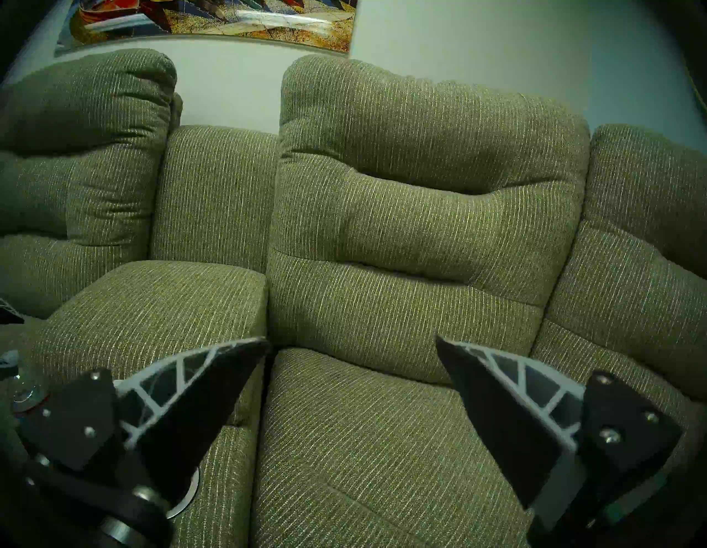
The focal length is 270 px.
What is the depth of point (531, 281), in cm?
48.5
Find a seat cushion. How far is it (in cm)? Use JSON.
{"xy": [371, 457], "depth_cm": 35.3}
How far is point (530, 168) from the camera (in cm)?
49.4
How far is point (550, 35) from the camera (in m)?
0.872
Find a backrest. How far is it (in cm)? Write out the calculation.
Pixel: (425, 214)
Opposite edges: (275, 197), (566, 256)
Size in the image = sqrt((566 - 275)^2 + (256 - 197)^2) = 297 px
Actual size ≈ 62.3 cm
Depth = focal length * actual size / size in the image = 270 * 62.3 / 297 = 56.6 cm
